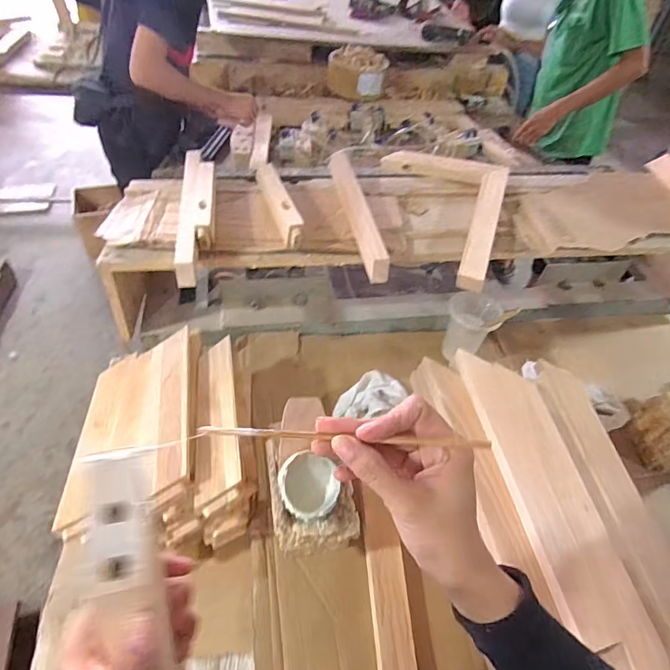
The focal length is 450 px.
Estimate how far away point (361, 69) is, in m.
1.57
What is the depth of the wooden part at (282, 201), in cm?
91.5
